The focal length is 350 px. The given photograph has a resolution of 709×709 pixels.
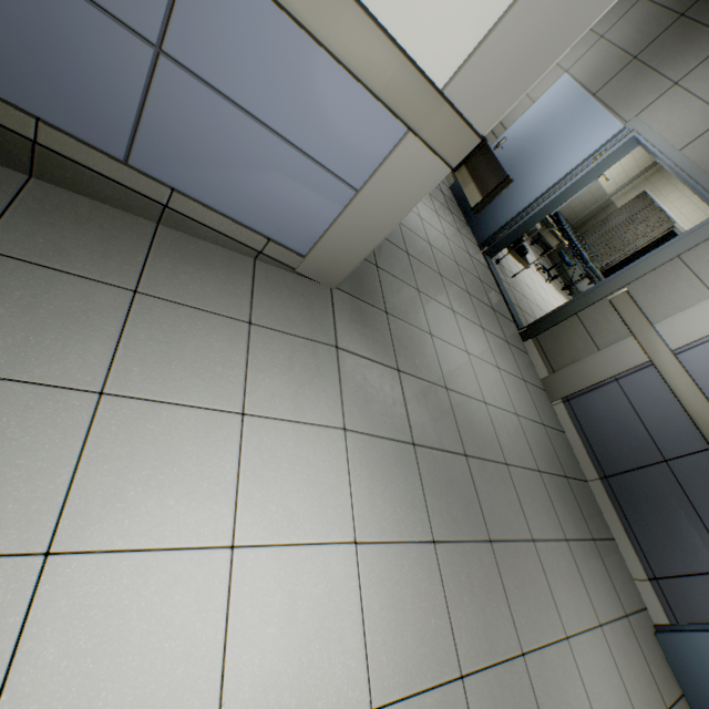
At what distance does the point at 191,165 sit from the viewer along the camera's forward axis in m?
1.61

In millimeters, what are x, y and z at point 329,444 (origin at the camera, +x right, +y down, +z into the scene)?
(-116, 421, 1652)

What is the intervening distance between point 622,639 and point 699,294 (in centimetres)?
291

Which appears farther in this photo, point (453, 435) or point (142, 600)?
point (453, 435)

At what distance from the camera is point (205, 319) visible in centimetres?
165

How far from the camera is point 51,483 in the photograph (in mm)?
1057

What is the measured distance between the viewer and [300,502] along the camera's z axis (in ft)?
4.70

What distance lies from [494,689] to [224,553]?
4.43 feet

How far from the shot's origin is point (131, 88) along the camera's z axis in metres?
1.36

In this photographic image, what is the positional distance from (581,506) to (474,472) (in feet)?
4.94

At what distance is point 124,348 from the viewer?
54.4 inches

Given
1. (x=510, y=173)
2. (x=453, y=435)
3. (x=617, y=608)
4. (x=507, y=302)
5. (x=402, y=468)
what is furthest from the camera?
(x=510, y=173)

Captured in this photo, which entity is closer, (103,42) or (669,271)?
(103,42)

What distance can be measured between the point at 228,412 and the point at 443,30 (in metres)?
1.68

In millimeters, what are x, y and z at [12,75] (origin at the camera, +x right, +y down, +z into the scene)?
(-1245, -1015, 1291)

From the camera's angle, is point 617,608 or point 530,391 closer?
point 617,608

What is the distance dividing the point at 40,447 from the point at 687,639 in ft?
13.2

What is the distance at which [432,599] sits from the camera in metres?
1.57

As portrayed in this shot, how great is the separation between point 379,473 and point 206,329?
107cm

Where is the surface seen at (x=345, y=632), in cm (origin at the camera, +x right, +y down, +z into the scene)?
(-3, 99, 127)

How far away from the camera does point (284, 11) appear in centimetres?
119

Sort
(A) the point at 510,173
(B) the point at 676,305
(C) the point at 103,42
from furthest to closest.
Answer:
(A) the point at 510,173 > (B) the point at 676,305 > (C) the point at 103,42

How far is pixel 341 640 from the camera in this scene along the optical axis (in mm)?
1247
